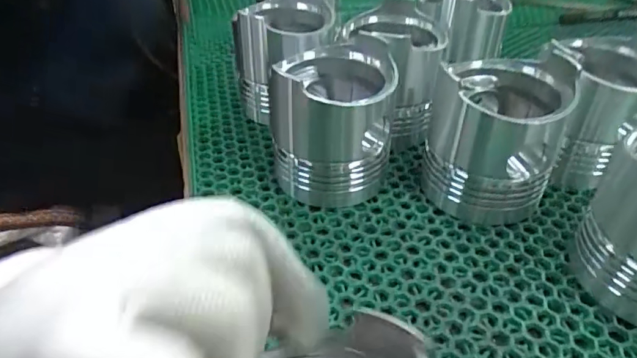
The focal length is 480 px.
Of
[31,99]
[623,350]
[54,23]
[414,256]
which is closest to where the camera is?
[623,350]

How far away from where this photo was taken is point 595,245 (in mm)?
287

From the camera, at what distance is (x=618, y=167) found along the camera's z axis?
0.258 meters

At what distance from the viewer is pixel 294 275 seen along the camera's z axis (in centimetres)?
14.9

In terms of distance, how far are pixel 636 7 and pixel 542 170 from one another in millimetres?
489

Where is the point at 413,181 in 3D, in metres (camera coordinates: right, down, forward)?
(0.071, 0.002, 0.362)

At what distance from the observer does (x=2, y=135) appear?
0.733 meters

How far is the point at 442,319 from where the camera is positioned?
26.7cm

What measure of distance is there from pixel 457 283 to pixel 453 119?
103mm

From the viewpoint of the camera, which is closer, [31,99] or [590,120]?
[590,120]

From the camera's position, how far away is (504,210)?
0.319m

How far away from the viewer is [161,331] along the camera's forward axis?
103 millimetres

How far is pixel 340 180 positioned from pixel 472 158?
8.7 cm

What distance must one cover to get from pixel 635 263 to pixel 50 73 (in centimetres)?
64.1

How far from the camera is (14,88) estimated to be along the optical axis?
2.081ft

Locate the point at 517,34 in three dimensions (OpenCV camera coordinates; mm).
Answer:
(251, -183, 610)

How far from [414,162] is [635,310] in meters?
0.171

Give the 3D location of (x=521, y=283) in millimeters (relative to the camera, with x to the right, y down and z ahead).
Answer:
(120, 62, 285)

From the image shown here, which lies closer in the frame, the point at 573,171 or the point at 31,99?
the point at 573,171

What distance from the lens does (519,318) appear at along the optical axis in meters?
0.266

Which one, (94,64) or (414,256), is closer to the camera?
(414,256)

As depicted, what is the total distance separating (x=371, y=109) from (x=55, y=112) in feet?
1.862

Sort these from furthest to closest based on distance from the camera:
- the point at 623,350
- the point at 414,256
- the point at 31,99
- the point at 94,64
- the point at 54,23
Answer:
the point at 31,99 > the point at 94,64 > the point at 54,23 > the point at 414,256 > the point at 623,350
